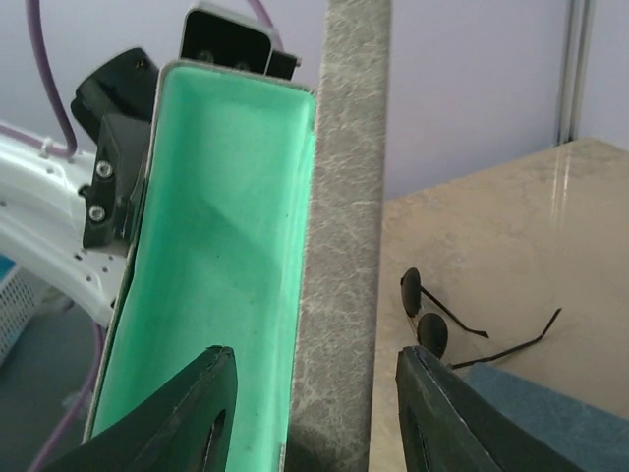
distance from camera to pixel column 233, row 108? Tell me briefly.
Roughly 6.2in from the viewpoint.
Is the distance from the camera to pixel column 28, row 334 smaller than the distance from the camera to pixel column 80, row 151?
No.
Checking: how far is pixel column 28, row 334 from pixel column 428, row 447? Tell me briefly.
Estimated: 30.8in.
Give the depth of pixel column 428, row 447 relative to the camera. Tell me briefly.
Close to 3.0in.
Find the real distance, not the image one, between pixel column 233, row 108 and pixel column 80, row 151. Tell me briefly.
It's about 9.9in.
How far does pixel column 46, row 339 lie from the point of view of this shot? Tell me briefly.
Pixel column 46, row 339 sits about 24.8in away.
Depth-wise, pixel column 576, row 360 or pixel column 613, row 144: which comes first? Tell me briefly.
Should be pixel column 576, row 360.
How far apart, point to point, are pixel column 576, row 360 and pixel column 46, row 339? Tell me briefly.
Straight line: 29.6in.
